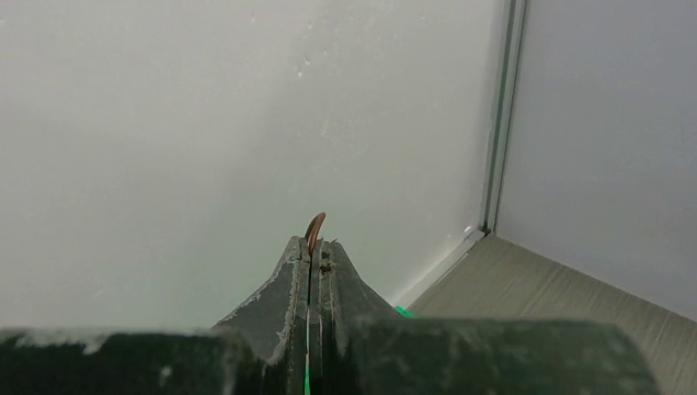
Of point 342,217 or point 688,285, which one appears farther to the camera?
point 688,285

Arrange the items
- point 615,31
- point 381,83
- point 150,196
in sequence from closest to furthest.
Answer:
point 150,196
point 381,83
point 615,31

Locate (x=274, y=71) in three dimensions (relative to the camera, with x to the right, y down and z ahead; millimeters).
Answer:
(-76, -128, 479)

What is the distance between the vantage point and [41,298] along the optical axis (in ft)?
1.24

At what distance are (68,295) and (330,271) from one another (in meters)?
0.37

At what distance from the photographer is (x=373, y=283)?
2.522ft

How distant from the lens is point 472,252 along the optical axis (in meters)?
0.94

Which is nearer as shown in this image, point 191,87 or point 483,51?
point 191,87

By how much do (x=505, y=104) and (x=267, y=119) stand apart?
1.741 feet

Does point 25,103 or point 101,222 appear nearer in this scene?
point 25,103

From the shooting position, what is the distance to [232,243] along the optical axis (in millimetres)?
515

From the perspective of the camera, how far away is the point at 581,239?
89.4 centimetres

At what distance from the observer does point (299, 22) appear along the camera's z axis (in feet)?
1.58

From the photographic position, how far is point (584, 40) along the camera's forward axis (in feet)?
2.44

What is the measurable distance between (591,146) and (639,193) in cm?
10.6

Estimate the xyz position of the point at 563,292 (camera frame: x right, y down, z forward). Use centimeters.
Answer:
(37.3, 16.4, 84.0)

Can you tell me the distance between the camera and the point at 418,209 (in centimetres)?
79.6

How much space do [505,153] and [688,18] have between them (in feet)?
1.16

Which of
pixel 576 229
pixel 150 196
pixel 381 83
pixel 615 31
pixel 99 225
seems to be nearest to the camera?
pixel 99 225

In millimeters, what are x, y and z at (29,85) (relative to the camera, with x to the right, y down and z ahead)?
(-226, -79, 321)

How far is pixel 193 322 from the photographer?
1.675ft

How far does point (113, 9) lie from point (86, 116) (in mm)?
84

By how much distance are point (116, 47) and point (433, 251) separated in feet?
2.20
